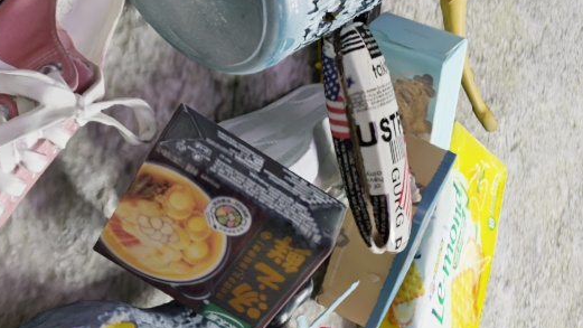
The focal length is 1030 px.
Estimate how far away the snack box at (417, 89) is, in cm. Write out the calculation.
Edge pixels: (416, 21), (416, 138)
Real size ~ 9.7 cm
Size in pixels = 138 - 21 = 117 px
Distance from the camera = focal length * real size / size in pixels = 1030 * 9.7 / 117 = 85.4 cm
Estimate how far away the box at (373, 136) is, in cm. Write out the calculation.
Edge pixels: (344, 23), (395, 252)
Real size ~ 16.2 cm
Size in pixels = sqrt((395 - 344)**2 + (252 - 23)**2) = 235 px
Distance from the camera = focal length * real size / size in pixels = 1030 * 16.2 / 235 = 71.0 cm
